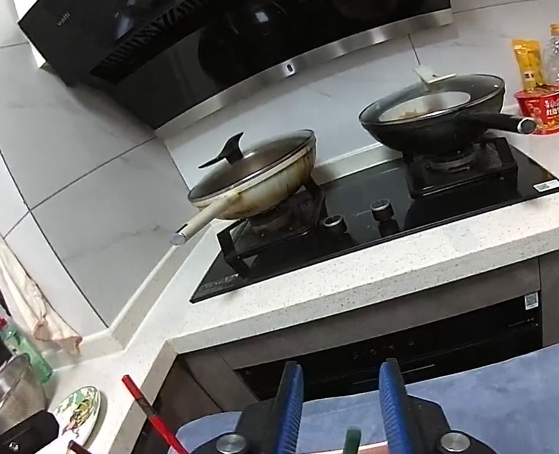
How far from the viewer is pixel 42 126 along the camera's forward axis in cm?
68.9

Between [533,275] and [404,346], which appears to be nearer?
[533,275]

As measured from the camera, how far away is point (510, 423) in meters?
0.275

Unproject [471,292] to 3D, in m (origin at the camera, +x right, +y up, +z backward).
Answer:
(0.294, -0.095, -0.508)

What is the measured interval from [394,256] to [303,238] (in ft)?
0.794

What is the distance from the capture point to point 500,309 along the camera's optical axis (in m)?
0.514

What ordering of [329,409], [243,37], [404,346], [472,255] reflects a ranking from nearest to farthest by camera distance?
[329,409] < [472,255] < [404,346] < [243,37]

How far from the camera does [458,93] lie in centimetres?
70.8

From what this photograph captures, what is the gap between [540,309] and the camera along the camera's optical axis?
1.635 feet

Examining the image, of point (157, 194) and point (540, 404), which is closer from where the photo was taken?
point (540, 404)

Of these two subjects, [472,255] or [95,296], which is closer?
[472,255]

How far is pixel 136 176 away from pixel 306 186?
465 mm

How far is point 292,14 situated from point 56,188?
64.9cm

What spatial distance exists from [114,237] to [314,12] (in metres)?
0.699

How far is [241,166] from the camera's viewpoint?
0.777 m

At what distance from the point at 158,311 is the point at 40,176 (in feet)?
1.333

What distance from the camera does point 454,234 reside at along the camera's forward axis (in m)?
0.528

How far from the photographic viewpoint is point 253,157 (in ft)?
2.573

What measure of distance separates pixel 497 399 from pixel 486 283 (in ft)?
0.755

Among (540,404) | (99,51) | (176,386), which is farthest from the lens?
(99,51)

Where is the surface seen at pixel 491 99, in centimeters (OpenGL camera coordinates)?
(37.2, 24.9, -57.0)

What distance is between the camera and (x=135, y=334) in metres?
0.750

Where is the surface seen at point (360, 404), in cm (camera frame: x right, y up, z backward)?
(9.3, -21.2, -40.1)
